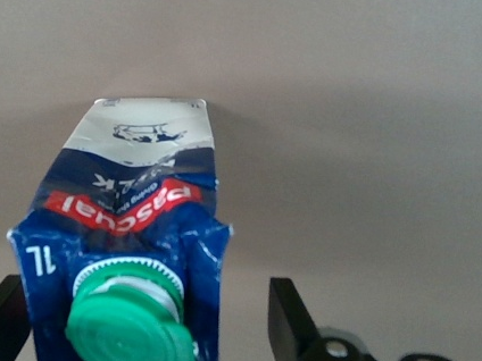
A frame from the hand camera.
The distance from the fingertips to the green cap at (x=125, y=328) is 50mm.
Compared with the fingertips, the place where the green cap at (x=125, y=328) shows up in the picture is lower.
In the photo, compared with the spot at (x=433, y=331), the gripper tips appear higher.
